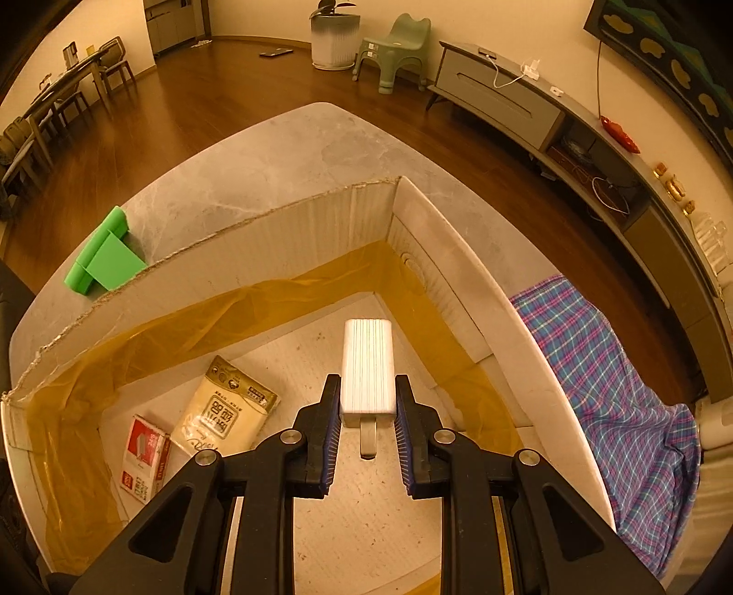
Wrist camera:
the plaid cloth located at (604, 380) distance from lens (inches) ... 8.7
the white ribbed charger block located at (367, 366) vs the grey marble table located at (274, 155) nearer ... white ribbed charger block
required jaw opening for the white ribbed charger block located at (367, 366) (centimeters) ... 2.1
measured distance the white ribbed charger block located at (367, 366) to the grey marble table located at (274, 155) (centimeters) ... 31.4
